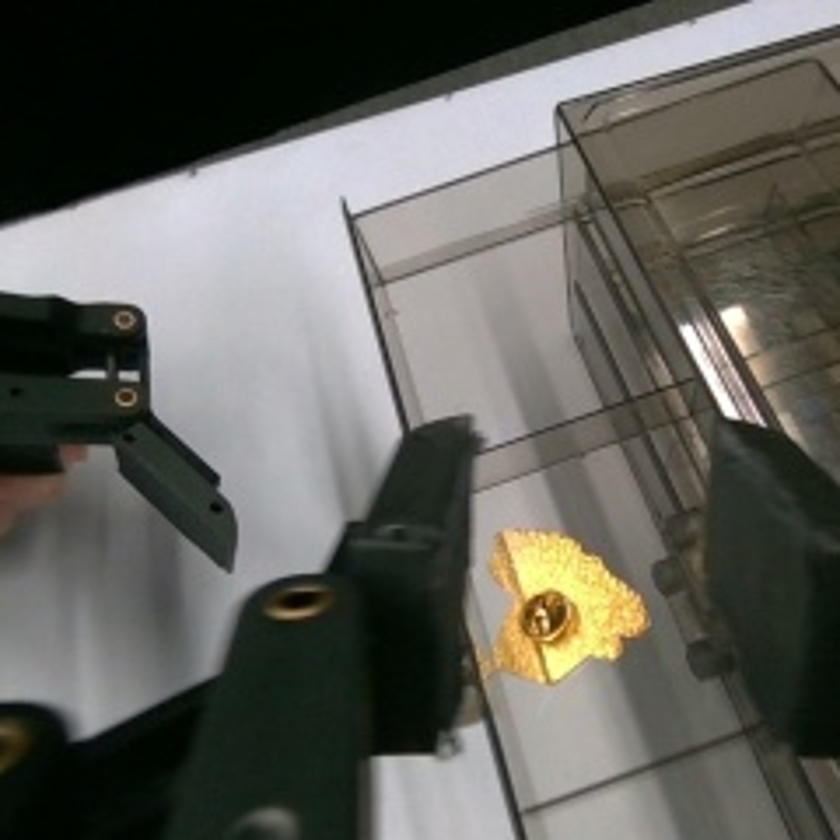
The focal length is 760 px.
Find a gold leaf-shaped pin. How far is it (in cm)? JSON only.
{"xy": [579, 610], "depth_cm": 16.5}
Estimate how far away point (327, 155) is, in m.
0.355
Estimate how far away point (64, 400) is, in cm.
18.4
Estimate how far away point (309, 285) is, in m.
0.319
